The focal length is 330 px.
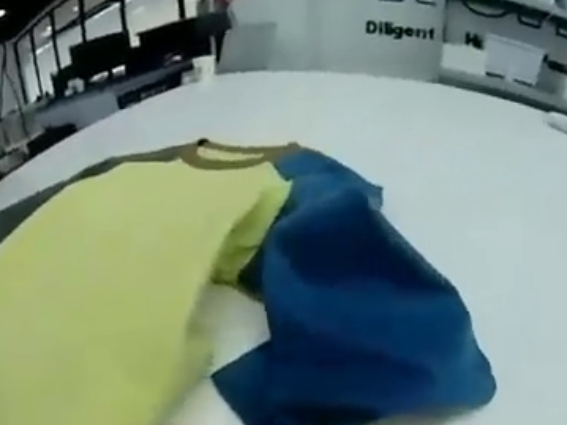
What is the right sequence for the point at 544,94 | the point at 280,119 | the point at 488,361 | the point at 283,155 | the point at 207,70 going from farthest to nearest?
1. the point at 544,94
2. the point at 207,70
3. the point at 280,119
4. the point at 283,155
5. the point at 488,361

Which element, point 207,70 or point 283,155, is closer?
point 283,155

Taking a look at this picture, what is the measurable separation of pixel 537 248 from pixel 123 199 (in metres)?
0.365

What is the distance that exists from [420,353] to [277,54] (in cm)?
259.1

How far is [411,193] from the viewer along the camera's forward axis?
27.9cm

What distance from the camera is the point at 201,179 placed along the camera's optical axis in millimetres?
322

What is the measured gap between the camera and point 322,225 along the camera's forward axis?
6.49 inches

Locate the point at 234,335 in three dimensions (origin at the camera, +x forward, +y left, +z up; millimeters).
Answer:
(165, 26, -63)

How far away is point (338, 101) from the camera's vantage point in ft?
1.940

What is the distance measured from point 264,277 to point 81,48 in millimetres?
3018

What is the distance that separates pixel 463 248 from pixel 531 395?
117 mm

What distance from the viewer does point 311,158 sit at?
326 millimetres

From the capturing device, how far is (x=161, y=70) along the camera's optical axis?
219.3cm

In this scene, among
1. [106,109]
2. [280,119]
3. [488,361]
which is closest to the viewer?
[488,361]

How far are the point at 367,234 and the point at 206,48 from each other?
9.081 ft

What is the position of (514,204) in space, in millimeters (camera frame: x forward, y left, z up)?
(261, -213, 17)

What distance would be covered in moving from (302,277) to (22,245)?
252 mm

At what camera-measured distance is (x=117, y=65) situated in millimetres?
2491

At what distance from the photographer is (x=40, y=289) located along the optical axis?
0.645ft

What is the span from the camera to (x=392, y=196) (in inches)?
10.84

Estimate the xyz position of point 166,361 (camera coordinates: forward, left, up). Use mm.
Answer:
(140, 57, -67)

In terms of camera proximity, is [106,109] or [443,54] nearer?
[443,54]

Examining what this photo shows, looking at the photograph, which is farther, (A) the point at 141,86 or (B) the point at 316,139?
(A) the point at 141,86
